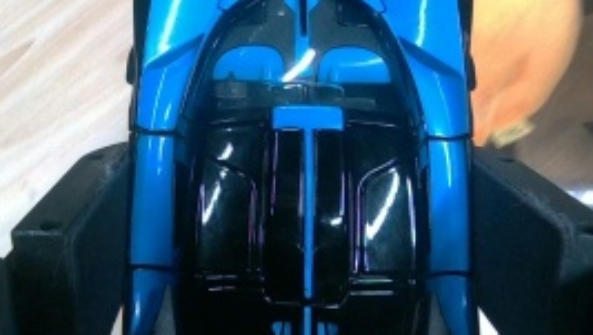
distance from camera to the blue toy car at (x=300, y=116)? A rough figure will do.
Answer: Looks like 8 centimetres.
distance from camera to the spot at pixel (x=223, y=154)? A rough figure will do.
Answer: Looks like 8 centimetres.
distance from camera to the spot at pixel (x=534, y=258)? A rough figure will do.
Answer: Looks like 8 centimetres.
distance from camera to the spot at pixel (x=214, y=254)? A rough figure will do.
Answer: Looks like 8 centimetres.
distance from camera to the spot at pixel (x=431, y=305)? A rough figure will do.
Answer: Looks like 8 centimetres.
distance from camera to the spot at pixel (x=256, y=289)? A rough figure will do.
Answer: Looks like 8 centimetres.
